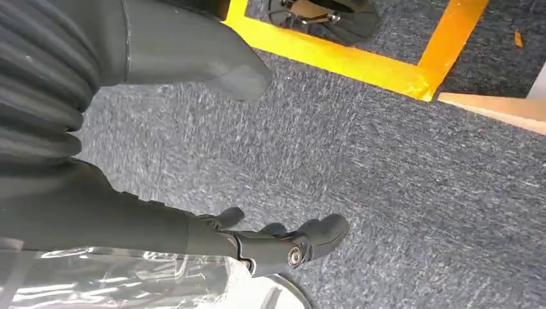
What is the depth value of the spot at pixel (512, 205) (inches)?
22.7 inches

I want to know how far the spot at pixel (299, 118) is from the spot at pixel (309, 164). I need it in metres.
0.123 metres

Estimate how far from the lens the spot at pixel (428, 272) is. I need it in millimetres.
679 millimetres

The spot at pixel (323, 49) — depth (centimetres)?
64.1 centimetres

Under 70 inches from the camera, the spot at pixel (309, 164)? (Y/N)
Y

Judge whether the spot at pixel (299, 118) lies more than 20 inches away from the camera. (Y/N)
Y

